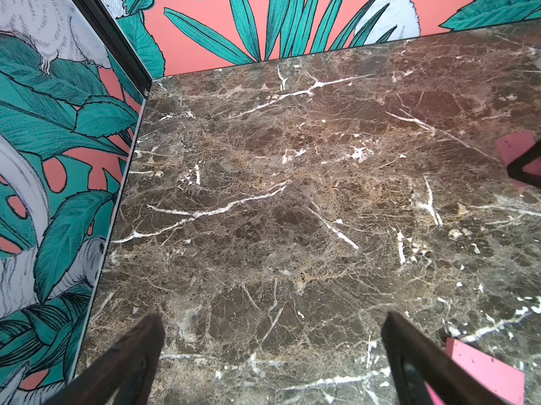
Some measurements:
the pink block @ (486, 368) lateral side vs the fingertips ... right
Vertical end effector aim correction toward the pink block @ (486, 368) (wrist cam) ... down
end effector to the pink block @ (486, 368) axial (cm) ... 7
